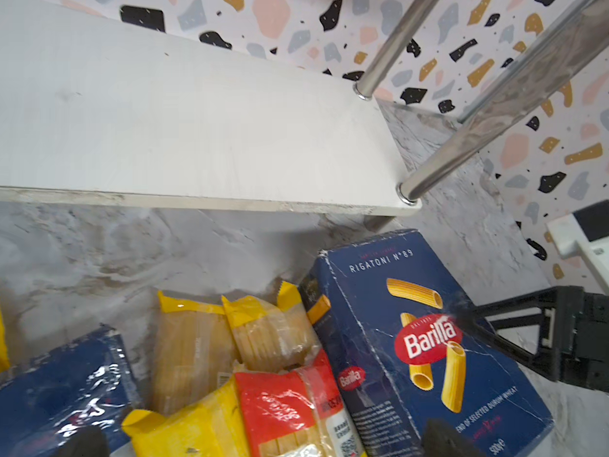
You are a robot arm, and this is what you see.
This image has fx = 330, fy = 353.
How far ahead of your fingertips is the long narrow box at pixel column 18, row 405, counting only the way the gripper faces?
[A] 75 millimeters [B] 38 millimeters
A
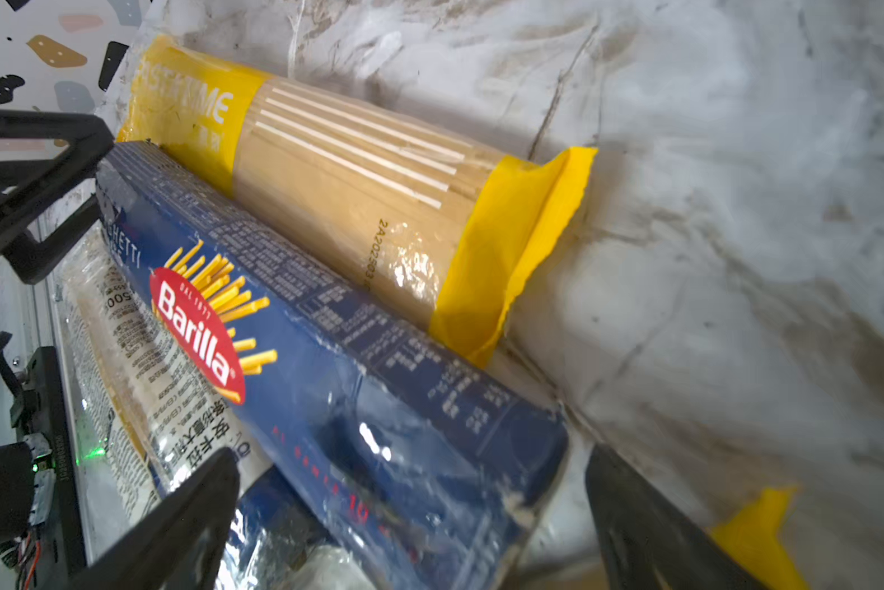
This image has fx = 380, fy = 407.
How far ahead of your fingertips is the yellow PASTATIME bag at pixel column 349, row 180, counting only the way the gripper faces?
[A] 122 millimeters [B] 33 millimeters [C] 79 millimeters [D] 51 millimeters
C
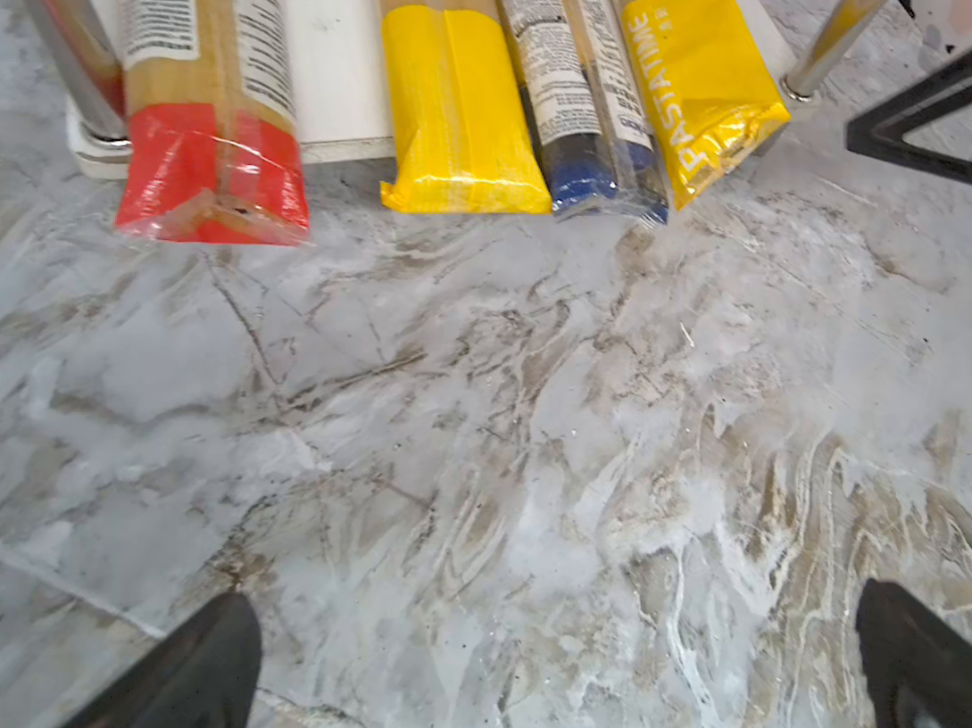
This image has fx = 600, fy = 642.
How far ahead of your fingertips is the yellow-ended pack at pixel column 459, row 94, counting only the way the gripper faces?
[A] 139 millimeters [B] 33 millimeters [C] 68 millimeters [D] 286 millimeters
D
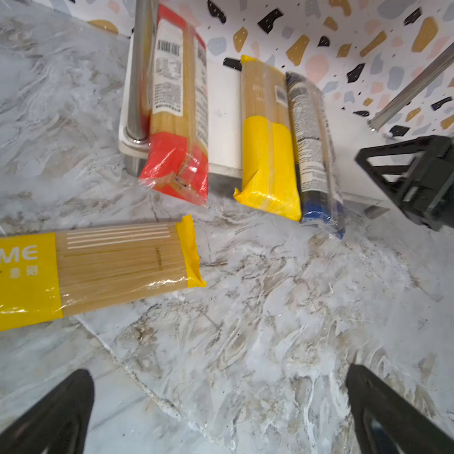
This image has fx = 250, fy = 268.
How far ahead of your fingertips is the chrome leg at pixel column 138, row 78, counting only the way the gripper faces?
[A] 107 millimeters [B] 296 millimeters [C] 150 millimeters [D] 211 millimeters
D
